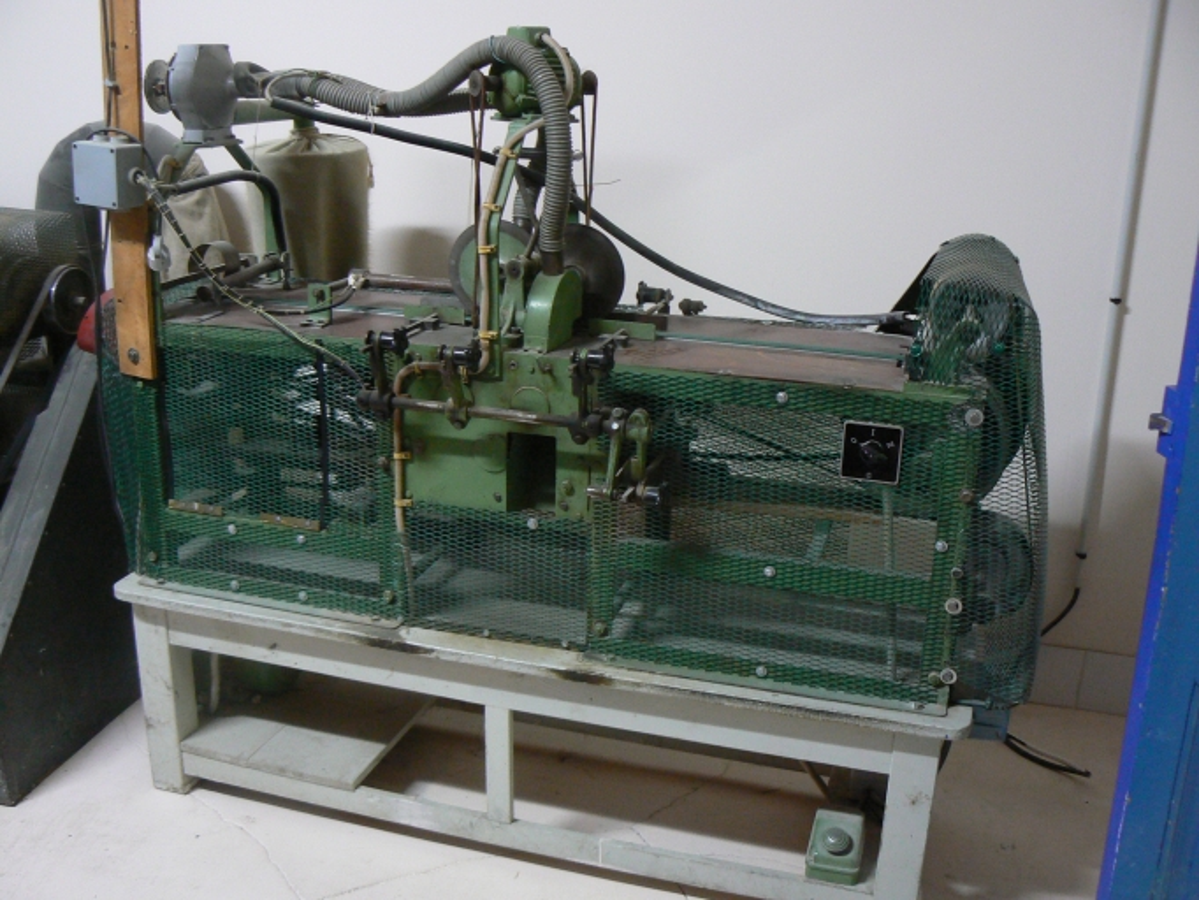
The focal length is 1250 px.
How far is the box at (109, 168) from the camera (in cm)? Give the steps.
Edge pixels: (109, 136), (109, 210)
True span ≈ 14.4 cm
Apparent span = 210 − 136 = 74 px
Distance = focal length × true span ÷ apparent span = 1250 × 14.4 ÷ 74 = 243.2 cm
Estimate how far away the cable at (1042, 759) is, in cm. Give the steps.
Edge pixels: (1003, 739), (1088, 779)
True span ≈ 23.2 cm
Apparent span = √((1088 − 1003)² + (779 − 739)²) = 94 px
Distance = focal length × true span ÷ apparent span = 1250 × 23.2 ÷ 94 = 308.5 cm
